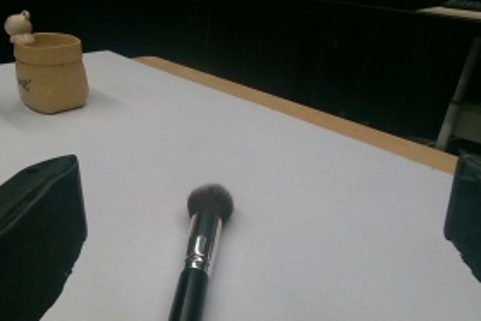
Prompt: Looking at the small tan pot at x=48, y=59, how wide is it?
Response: About 7.2cm.

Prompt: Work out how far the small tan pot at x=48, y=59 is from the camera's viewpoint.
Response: About 40.2cm.

